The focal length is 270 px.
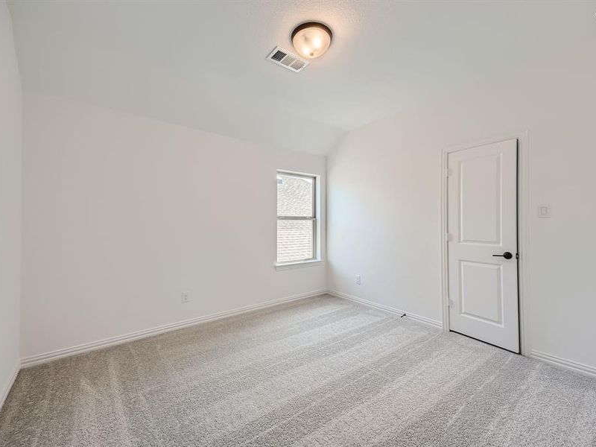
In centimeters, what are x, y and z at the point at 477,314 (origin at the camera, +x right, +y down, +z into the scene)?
(186, 94, 275)

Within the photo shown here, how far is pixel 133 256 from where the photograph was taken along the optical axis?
2.84 m

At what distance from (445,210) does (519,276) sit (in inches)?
36.4

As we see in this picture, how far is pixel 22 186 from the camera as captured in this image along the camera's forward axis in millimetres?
2310

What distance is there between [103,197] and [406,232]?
133 inches

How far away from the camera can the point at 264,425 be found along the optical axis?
64.2 inches

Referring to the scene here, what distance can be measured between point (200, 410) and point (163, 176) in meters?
2.30

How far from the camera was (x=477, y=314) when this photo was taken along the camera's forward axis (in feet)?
9.02

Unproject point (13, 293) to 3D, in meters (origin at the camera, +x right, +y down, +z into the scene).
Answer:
(-2.20, 0.55, 2.12)

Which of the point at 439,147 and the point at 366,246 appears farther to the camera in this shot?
the point at 366,246

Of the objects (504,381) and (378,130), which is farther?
(378,130)

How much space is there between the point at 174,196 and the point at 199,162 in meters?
0.51

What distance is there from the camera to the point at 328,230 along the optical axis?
14.7 ft

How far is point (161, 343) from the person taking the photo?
8.94ft

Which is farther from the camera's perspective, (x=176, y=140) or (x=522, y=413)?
(x=176, y=140)

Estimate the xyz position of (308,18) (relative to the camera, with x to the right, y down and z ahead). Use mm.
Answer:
(76, -1490, 1956)

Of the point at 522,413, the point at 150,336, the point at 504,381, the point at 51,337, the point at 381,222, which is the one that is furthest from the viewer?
the point at 381,222

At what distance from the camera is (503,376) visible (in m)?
2.10

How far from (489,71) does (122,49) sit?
10.9 feet

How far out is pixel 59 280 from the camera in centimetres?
247

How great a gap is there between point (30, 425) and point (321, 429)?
5.72ft

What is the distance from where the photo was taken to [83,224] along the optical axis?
8.46 feet

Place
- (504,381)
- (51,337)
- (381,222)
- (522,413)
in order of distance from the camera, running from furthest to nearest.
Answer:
(381,222)
(51,337)
(504,381)
(522,413)
